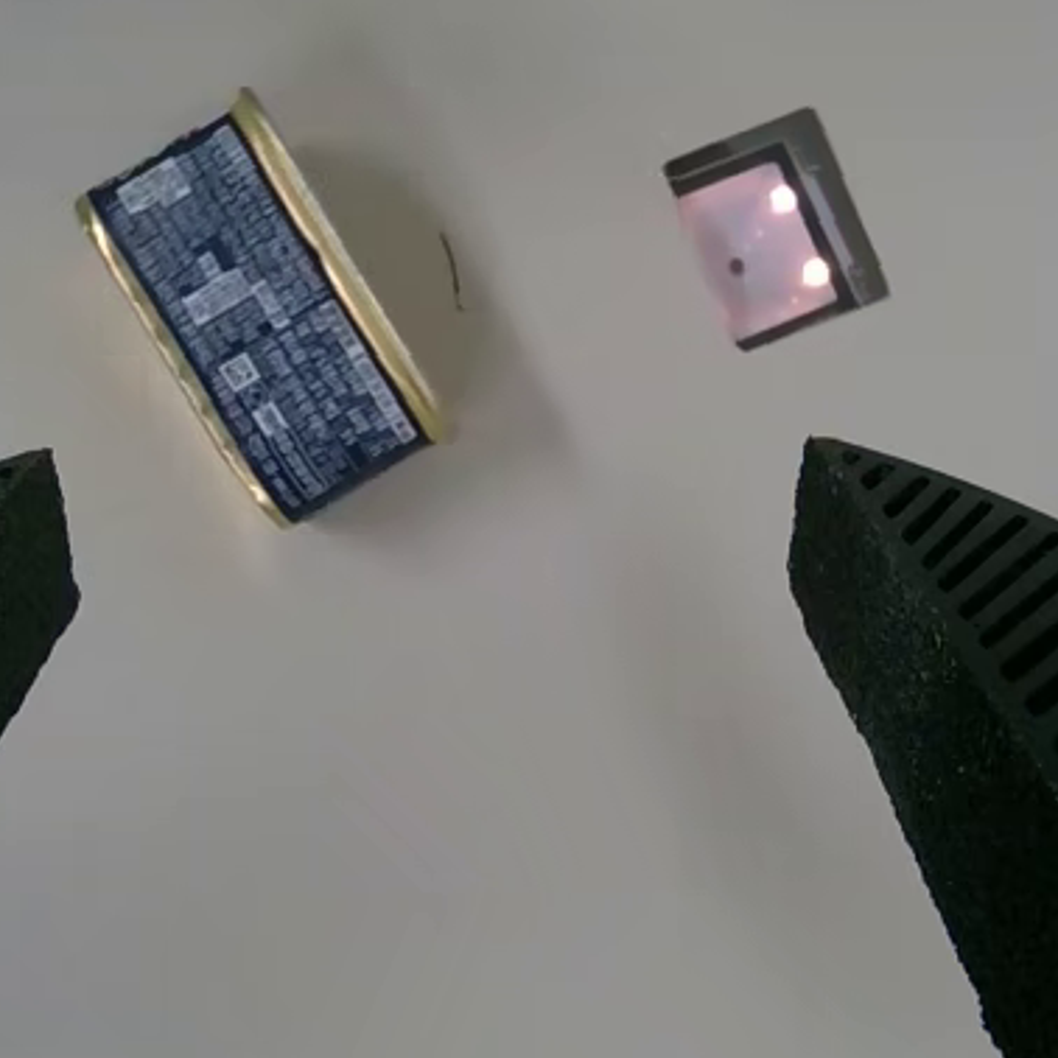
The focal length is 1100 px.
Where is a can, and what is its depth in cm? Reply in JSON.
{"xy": [284, 351], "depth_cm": 25.9}
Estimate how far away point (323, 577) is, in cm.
31.0
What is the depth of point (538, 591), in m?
0.317
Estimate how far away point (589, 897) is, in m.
0.314
